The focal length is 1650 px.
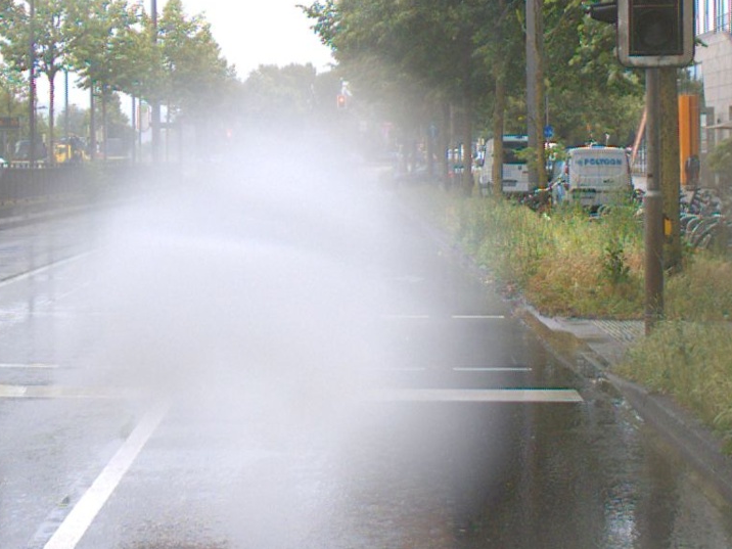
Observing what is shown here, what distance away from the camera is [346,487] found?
1276 inches

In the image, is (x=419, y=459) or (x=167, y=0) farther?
(x=167, y=0)

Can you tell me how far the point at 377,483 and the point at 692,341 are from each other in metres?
22.1

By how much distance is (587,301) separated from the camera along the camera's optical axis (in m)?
16.2

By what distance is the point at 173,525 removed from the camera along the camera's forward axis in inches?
1269

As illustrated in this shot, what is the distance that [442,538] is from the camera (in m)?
32.4

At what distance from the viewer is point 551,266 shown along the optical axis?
17129 millimetres

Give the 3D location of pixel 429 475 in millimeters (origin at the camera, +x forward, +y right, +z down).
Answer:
(32434, 1253, 3730)

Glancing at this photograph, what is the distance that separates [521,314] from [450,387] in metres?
7.67

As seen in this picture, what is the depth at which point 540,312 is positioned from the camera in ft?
57.0

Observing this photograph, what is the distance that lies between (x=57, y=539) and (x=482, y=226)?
19.4 m

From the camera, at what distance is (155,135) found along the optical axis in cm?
7182

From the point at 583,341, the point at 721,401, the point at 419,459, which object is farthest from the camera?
the point at 419,459

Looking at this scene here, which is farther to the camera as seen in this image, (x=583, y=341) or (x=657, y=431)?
(x=583, y=341)

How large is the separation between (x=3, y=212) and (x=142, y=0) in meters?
21.5

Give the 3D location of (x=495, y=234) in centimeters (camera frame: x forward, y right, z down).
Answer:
(2328, 183, -55)

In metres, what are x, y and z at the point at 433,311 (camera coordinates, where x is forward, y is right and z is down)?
(62.69, 2.59, 1.32)

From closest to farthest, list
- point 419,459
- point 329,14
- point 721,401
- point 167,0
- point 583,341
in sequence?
point 721,401, point 583,341, point 419,459, point 329,14, point 167,0

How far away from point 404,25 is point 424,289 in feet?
67.3

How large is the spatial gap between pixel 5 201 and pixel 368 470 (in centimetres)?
1119

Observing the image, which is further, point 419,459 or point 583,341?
point 419,459

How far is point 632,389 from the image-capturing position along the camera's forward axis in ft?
36.5

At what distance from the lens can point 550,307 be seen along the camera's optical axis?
1646 cm
